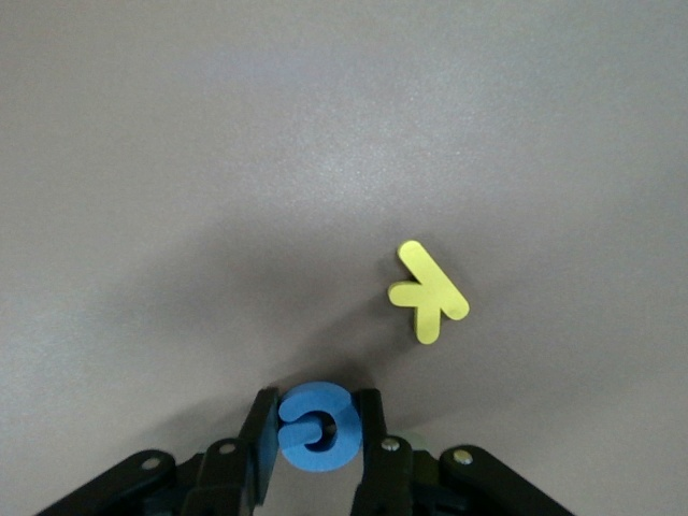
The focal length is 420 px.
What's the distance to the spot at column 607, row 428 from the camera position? 6.0 inches or so.
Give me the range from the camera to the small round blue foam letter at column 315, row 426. 5.8 inches, roughly.
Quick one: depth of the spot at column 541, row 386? The depth is 6.0 inches.
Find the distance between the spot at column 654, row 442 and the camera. Close to 6.1 inches.
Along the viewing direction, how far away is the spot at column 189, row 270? It's about 5.9 inches away.
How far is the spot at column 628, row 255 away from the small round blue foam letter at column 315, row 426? Roughly 5.0 inches.
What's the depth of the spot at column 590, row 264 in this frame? Approximately 5.8 inches.
